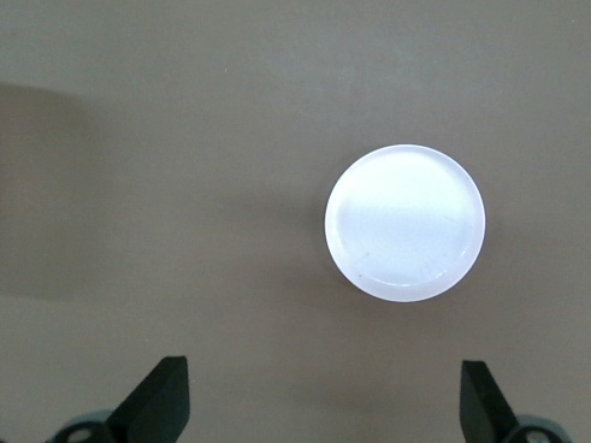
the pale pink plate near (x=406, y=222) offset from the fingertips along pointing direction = 0.38m
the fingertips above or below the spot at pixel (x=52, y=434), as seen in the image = above
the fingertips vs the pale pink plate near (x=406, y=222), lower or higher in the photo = lower
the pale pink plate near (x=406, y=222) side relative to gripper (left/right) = right
